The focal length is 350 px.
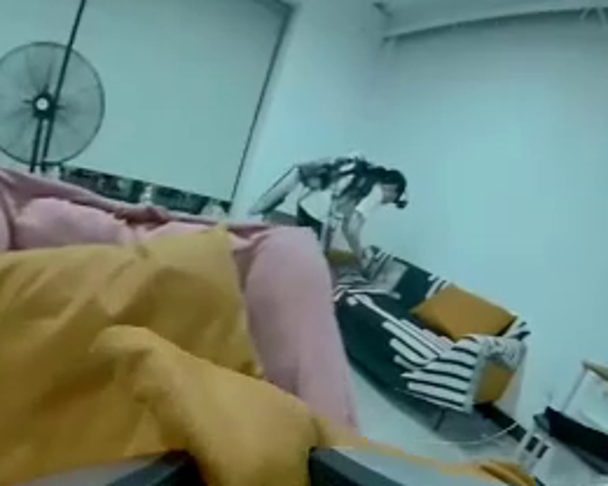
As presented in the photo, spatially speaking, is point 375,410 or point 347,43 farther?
point 347,43

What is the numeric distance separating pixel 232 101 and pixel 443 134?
1.834 meters

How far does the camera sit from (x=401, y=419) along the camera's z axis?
1.751 m

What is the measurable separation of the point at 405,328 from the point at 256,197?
1.881 metres

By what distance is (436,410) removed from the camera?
1954 mm

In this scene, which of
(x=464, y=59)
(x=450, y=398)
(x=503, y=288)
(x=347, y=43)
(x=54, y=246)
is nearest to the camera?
(x=54, y=246)

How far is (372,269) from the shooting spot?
9.895 ft

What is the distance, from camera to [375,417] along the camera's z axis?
66.78 inches

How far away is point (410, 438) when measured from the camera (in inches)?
63.07

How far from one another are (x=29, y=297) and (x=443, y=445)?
1.925 meters

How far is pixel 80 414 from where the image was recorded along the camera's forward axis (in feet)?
0.952

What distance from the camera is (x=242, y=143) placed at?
326.0 cm

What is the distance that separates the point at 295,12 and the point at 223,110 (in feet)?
3.706

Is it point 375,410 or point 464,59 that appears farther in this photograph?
point 464,59

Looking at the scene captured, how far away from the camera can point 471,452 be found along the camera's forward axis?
5.318ft

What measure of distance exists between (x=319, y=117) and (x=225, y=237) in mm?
3084

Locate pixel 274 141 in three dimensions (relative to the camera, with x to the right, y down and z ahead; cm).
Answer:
(-25.7, -94.0, 320.7)

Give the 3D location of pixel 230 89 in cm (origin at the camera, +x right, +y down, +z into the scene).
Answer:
(-63.9, -139.9, 304.6)

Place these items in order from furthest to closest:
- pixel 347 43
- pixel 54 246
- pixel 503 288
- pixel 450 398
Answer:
pixel 347 43 → pixel 503 288 → pixel 450 398 → pixel 54 246

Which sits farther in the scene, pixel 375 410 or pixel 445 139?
pixel 445 139

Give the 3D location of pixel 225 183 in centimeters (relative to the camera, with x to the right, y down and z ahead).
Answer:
(-73.6, -57.6, 329.8)

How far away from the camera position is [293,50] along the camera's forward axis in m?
3.026

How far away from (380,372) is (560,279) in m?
1.217
